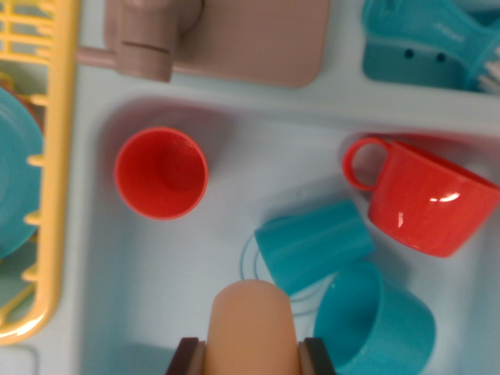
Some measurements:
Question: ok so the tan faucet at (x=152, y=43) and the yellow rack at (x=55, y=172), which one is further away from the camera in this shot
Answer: Of the pair the tan faucet at (x=152, y=43) and the yellow rack at (x=55, y=172), the one farther out is the yellow rack.

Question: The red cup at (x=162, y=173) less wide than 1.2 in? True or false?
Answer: False.

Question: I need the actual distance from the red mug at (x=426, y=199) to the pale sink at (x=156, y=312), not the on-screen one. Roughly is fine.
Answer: A string stretched from the red mug at (x=426, y=199) to the pale sink at (x=156, y=312) would measure 6 in.

